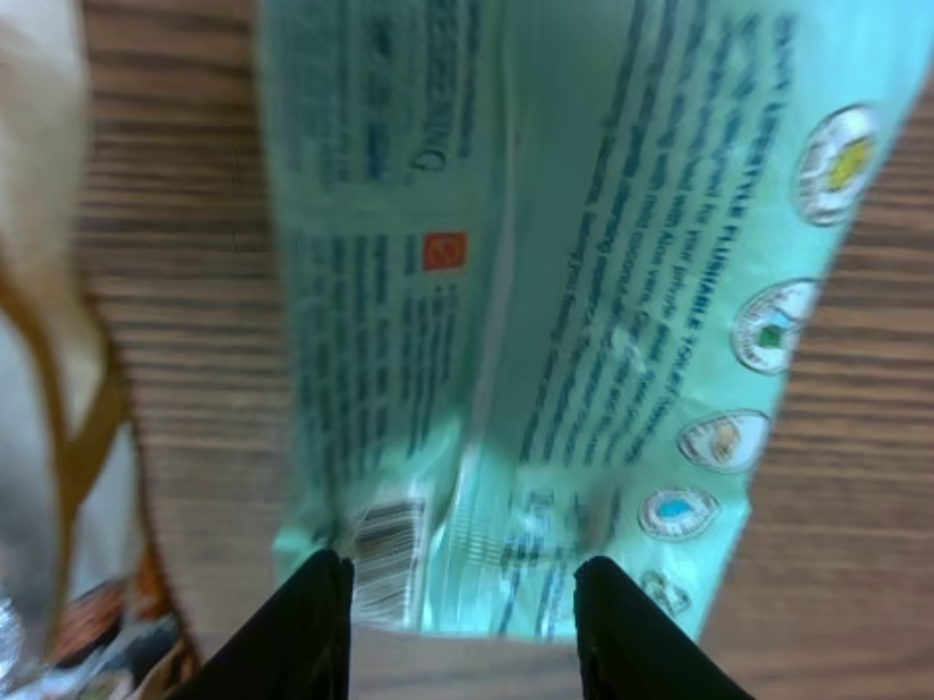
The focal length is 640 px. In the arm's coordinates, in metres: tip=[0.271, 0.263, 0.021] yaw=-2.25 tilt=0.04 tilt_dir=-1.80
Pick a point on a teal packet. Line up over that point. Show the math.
Teal packet: pixel (584, 296)
Going straight down, the gripper lands at: (474, 491)
Offset right in the image ≈ 0.017 m
Offset up in the image ≈ 0.037 m
Image right, in the arm's axes = (cos(yaw), sin(yaw)) = (cos(-2.25), sin(-2.25)) = (-0.628, -0.778)
Image up, in the arm's axes = (-sin(yaw), cos(yaw)) = (0.778, -0.628)
Move = offset right * image right + offset up * image up = 0.017 * (-0.628, -0.778) + 0.037 * (0.778, -0.628) = (0.018, -0.036) m
Target = tip + move = (0.271, 0.263) + (0.018, -0.036) = (0.289, 0.227) m
Distance to move = sqrt(0.018^2 + (-0.036)^2) = 0.040 m
Lined up to begin with (within 0.02 m)? 0.040 >= 0.02, so no
